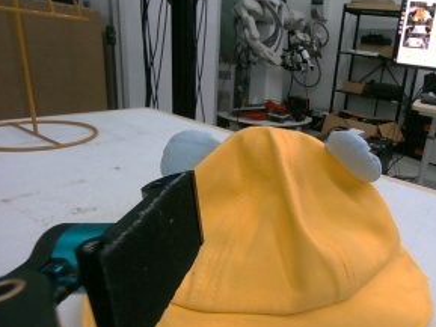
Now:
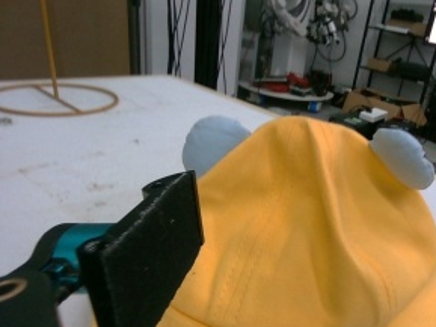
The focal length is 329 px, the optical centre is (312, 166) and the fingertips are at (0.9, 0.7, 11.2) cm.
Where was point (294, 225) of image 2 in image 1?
[262, 219]
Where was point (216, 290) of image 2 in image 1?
[195, 277]
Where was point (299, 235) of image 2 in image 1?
[266, 227]
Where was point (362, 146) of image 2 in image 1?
[319, 148]
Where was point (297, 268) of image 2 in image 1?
[266, 253]
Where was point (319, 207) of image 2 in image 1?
[283, 202]
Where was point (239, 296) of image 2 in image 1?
[215, 280]
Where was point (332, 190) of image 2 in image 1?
[293, 186]
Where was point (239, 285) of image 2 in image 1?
[214, 271]
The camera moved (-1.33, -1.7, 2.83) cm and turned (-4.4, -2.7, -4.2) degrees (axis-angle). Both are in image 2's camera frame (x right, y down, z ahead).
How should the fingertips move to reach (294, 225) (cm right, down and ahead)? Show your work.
Match in image 1: (262, 219)
Lens distortion: small
With the camera's turn undone = (262, 219) rotated by (4.4, 2.7, 4.2) degrees = (275, 190)
Parallax in y = 190 - 225 = -35 px
Pixels from centre = 190 - 166 = 24 px
Depth = (focal length × move down - pixels from centre × move ahead) / parallax = (329 × (-1.7) - 24 × 2.83) / (-35) = (-559.3 - 67.92) / (-35) = -627.22 / (-35) = 17.9 cm
Right of the camera = (x - centre x) × depth / focal length = (294 - 312) × 17.9 / 329 = -1.0 cm
Down from the camera = (y - centre y) × depth / focal length = (225 - 166) × 17.9 / 329 = 3.2 cm
From the fingertips = (right, down, depth) - fingertips = (-1.0, 3.2, 17.9) - (0.9, 0.7, 11.2) = (-1.9, 2.5, 6.7) cm
Between the fingers? no
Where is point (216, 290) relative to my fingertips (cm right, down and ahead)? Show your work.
Match in image 1: (195, 277)
Lens distortion: small
With the camera's turn undone = (195, 277) rotated by (4.4, 2.7, 4.2) degrees = (208, 240)
Parallax in y = 240 - 290 = -50 px
Pixels from centre = 240 - 166 = 74 px
Depth = (focal length × move down - pixels from centre × move ahead) / parallax = (329 × (-1.7) - 74 × 2.83) / (-50) = (-559.3 - 209.42) / (-50) = -768.72 / (-50) = 15.4 cm
Right of the camera = (x - centre x) × depth / focal length = (216 - 312) × 15.4 / 329 = -4.5 cm
Down from the camera = (y - centre y) × depth / focal length = (290 - 166) × 15.4 / 329 = 5.8 cm
From the fingertips = (right, down, depth) - fingertips = (-4.5, 5.8, 15.4) - (0.9, 0.7, 11.2) = (-5.4, 5.1, 4.2) cm
Between the fingers? no
